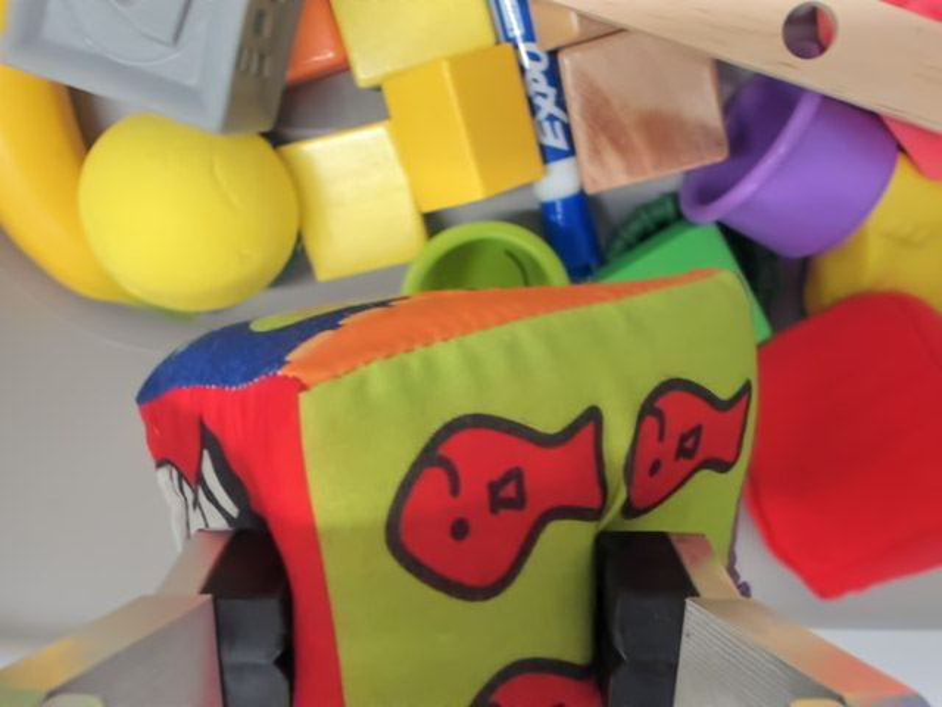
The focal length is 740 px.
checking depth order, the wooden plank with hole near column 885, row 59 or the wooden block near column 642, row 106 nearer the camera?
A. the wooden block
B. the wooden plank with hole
B.
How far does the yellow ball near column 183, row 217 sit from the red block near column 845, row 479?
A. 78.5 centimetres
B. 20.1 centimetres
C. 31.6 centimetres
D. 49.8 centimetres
B.
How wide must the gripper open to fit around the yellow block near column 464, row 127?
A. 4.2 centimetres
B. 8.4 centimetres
A.
